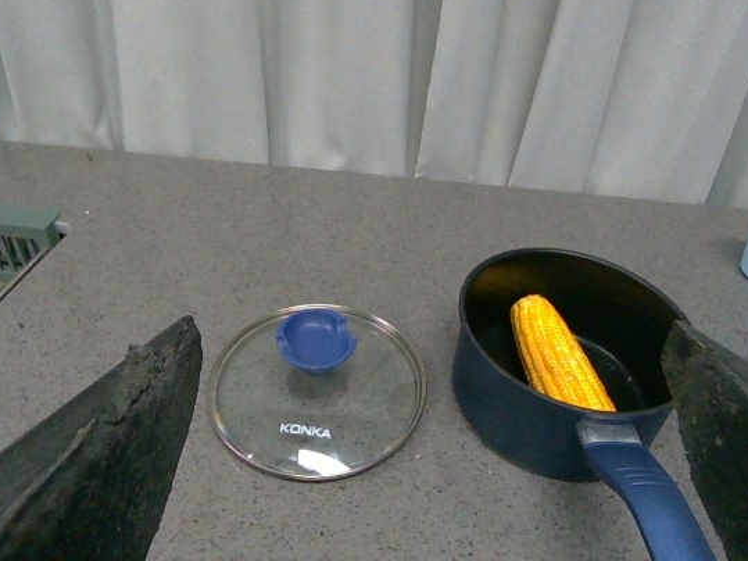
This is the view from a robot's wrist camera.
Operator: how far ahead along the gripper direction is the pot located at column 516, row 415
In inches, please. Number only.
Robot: 6.9
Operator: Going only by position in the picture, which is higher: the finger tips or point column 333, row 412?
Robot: the finger tips
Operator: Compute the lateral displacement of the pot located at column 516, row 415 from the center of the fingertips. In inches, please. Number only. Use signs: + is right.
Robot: 3.2
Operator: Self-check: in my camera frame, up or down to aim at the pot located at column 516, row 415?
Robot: down
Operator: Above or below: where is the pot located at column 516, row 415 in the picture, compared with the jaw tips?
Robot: below
